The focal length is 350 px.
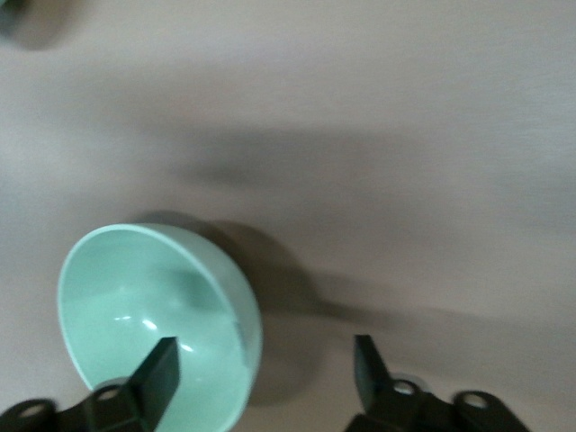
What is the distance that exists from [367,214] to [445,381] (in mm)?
106

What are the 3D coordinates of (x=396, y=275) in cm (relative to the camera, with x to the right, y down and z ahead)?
(6.0, 3.3, 19.7)

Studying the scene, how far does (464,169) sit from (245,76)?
5.19 inches

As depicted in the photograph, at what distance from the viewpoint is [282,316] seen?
230 mm

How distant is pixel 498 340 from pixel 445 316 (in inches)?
1.13

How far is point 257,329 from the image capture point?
0.206 meters

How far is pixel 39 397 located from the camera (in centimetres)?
35.6

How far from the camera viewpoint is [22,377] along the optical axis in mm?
360

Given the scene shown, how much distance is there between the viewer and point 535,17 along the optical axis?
5.92 inches

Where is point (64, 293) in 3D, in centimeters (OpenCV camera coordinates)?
(-14.3, 4.8, 21.8)

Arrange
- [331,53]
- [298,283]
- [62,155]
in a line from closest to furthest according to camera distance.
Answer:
[331,53] < [298,283] < [62,155]

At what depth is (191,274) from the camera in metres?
0.236

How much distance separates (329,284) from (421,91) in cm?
11.9

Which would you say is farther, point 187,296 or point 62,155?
point 62,155

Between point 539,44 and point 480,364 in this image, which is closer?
point 539,44

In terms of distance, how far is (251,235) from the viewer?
22.5 centimetres

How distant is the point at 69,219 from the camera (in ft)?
0.929

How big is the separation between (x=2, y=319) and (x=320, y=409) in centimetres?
33.5

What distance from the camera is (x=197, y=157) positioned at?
227mm

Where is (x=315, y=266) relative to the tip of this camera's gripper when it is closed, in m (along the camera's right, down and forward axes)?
(0.026, -0.029, 0.050)

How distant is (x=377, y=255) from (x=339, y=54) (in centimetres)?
11.1

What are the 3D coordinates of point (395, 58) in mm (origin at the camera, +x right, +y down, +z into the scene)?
(53, -80, 173)

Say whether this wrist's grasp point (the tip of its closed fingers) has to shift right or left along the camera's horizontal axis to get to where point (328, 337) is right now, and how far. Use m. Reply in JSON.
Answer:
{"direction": "right", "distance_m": 0.035}

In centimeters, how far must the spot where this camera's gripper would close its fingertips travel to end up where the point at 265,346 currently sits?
8.2

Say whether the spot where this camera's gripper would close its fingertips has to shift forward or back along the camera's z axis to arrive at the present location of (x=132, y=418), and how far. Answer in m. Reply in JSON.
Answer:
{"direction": "back", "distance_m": 0.073}

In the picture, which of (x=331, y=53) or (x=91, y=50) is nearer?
(x=331, y=53)

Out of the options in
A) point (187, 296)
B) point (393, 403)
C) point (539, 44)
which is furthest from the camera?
point (187, 296)
